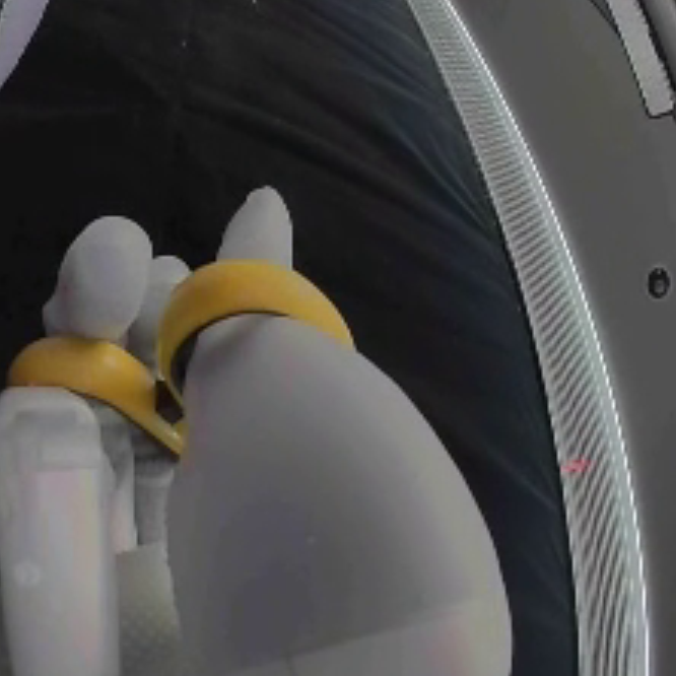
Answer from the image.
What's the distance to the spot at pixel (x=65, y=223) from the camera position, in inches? 25.2 inches.
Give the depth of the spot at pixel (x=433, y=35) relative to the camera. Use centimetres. 204.1 centimetres.
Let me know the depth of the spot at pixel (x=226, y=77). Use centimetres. 105.9 centimetres.
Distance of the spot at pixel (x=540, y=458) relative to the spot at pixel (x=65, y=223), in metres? 1.434 metres.
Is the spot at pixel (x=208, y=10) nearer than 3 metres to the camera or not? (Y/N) Y.
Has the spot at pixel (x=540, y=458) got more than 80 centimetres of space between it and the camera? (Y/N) Y.
